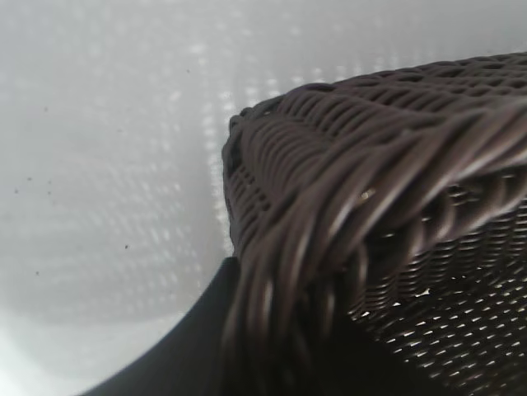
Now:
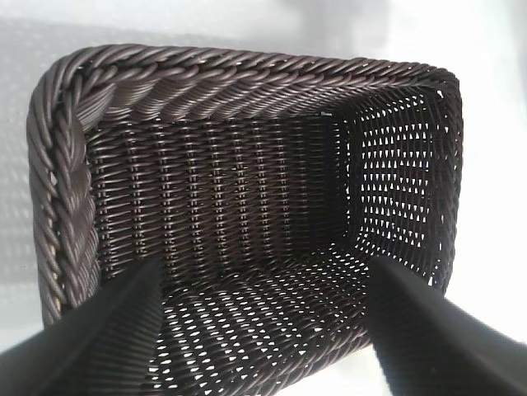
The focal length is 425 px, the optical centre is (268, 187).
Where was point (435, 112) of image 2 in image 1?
out of view
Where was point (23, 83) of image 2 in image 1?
[154, 51]
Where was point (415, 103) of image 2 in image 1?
out of view
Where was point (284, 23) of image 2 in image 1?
out of view
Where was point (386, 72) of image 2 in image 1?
out of view
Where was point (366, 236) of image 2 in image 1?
out of view
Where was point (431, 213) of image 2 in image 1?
out of view
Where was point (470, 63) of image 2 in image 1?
out of view
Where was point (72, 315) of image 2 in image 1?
on the gripper
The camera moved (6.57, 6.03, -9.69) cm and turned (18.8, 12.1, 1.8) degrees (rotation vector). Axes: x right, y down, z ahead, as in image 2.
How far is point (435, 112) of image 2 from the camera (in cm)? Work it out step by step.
Same point in image 1: out of view, so can't triangulate
Depth by eye ≈ 30.1 cm
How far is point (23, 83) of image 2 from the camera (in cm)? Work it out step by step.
Same point in image 1: (154, 51)
Lens distortion: small
Without the rotation = (154, 51) rotated by (-18.8, -12.1, -1.8) degrees = (56, 195)
Parallax in y = 195 - 83 = 112 px
Pixels from centre = 195 - 187 = 8 px
Depth = (focal length * move down - pixels from centre * move ahead) / parallax = (425 * 6.03 - 8 * (-9.69)) / 112 = (2562.75 - (-77.52)) / 112 = 2640.27 / 112 = 23.6 cm
